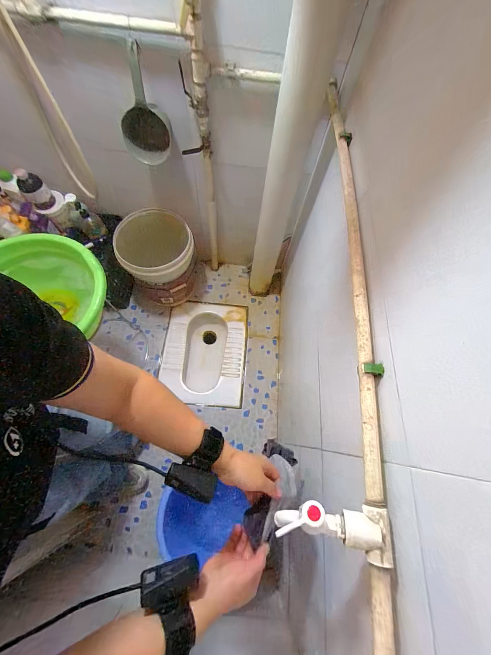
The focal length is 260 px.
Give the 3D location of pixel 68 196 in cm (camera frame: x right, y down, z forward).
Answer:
(-70.9, -52.4, 102.8)

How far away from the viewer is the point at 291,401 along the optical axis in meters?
1.237

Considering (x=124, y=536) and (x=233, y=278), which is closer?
(x=124, y=536)

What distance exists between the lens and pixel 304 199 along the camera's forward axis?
112.8cm

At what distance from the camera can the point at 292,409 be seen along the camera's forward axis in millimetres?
1218

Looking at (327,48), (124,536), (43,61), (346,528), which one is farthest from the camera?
(124,536)

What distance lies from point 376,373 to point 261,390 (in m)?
0.885

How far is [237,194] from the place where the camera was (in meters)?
1.159

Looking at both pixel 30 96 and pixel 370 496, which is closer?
pixel 370 496

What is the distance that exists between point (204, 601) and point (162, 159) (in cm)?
112.1

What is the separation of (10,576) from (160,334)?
0.916m

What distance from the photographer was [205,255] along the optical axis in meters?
1.443

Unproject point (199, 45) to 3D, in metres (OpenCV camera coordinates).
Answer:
(-0.108, -0.670, 0.610)

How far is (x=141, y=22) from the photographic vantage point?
0.595 metres

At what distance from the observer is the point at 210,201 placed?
3.925 ft

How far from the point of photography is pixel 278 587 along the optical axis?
0.765m

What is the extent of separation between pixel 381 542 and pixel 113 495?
1.057 m

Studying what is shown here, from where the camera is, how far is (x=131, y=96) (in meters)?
0.730

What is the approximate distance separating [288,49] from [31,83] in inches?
28.27

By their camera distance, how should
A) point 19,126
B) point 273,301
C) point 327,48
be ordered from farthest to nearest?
point 273,301, point 19,126, point 327,48

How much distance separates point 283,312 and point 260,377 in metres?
0.382

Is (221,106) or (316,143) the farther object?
(316,143)

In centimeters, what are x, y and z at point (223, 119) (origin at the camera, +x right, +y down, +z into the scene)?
(-7.3, -68.7, 84.8)
